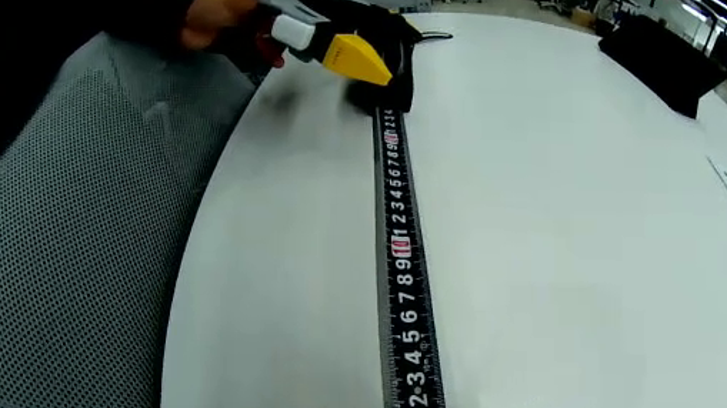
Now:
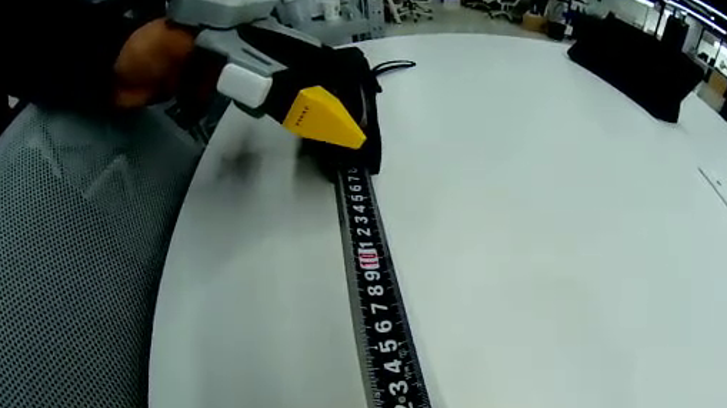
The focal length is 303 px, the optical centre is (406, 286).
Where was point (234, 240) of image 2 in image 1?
[280, 159]
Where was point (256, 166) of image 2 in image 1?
[304, 106]
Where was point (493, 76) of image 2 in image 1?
[524, 56]
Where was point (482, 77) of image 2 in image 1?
[513, 56]
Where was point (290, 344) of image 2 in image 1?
[317, 235]
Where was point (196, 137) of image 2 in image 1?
[252, 80]
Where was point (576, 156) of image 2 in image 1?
[588, 128]
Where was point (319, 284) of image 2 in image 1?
[349, 193]
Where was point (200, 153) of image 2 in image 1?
[251, 95]
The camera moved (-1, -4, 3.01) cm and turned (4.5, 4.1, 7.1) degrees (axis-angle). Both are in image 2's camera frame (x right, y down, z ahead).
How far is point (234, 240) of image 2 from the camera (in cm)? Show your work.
Same point in image 1: (280, 159)
Lens distortion: too large to triangulate
Estimated depth ≈ 18.6 cm
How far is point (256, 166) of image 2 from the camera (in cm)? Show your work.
Same point in image 1: (304, 106)
Lens distortion: too large to triangulate
Estimated depth ≈ 22.7 cm
